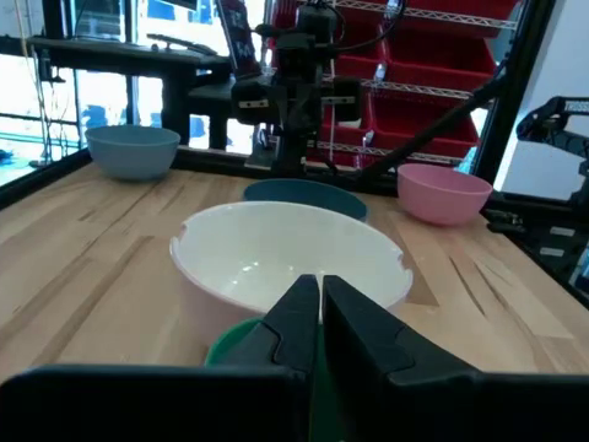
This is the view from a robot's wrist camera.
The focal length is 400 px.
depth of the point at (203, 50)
Maybe 45.9 inches.
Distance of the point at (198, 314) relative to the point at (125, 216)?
Just about 12.4 inches.
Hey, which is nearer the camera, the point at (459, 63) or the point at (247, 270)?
The point at (247, 270) is closest.
